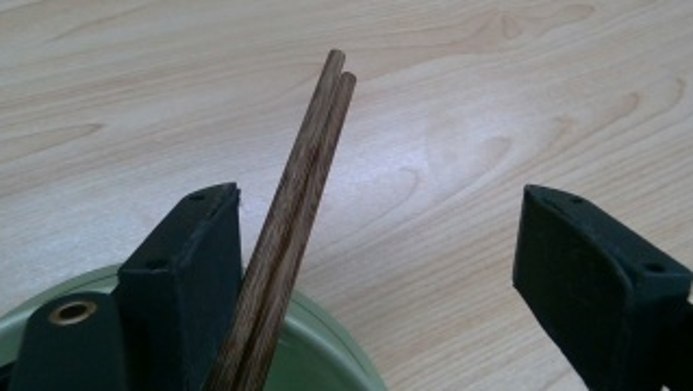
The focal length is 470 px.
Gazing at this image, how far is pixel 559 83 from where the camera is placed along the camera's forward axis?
0.239 metres

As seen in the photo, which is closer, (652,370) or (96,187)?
(652,370)

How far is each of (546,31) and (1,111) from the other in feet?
0.843

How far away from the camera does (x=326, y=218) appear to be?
0.188 metres

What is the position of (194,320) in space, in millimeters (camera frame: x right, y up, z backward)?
(-24, -19, -73)

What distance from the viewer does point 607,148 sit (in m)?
0.229

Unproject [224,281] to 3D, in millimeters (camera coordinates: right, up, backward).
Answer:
(-23, -16, -88)

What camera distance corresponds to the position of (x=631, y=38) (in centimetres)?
26.2

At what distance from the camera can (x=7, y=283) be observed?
156mm

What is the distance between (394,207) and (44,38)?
0.536 feet

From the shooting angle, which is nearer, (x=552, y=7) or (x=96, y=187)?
(x=96, y=187)

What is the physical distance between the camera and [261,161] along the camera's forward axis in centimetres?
19.2

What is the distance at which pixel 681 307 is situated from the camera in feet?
0.223

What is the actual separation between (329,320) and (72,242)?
0.096 meters

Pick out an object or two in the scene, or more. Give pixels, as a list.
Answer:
- chopsticks (292, 246)

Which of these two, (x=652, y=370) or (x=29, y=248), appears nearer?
(x=652, y=370)

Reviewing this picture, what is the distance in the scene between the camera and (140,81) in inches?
7.67

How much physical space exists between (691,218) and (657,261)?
0.190m
